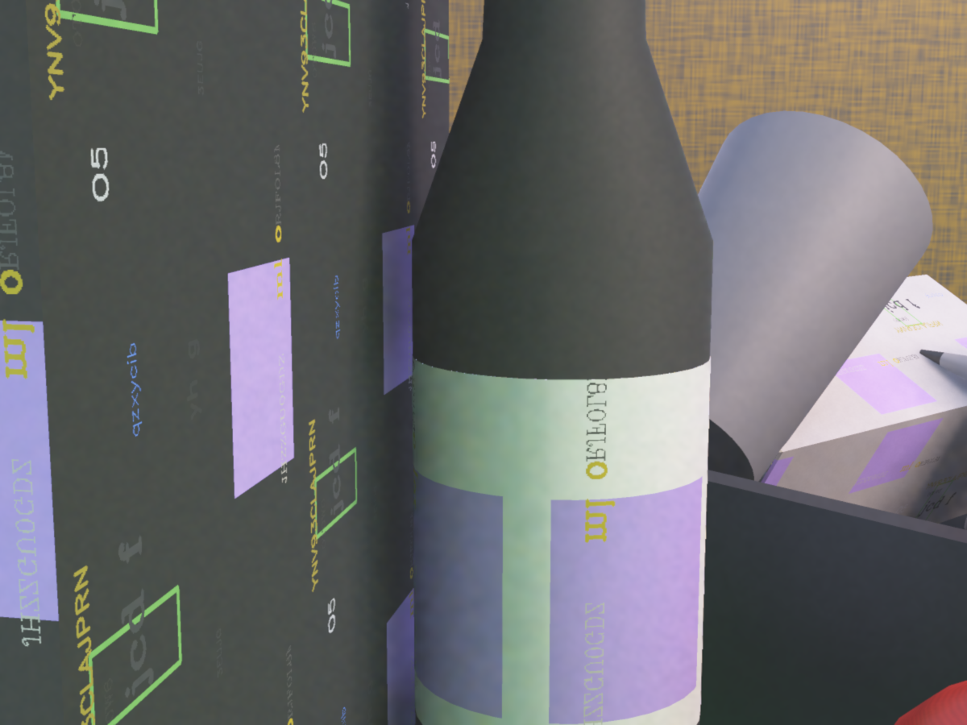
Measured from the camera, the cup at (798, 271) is 41.0 centimetres away.
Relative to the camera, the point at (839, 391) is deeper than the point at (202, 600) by 27.2 centimetres.
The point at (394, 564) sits 29.0 centimetres from the camera.
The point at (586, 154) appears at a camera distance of 24.6 centimetres.
